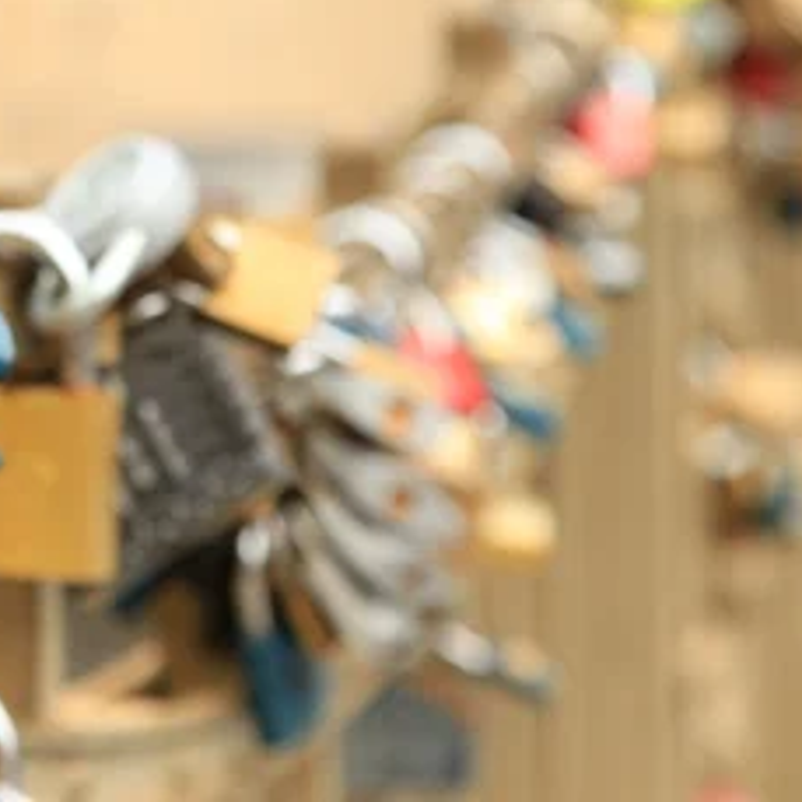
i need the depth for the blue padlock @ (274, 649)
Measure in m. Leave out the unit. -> 1.4
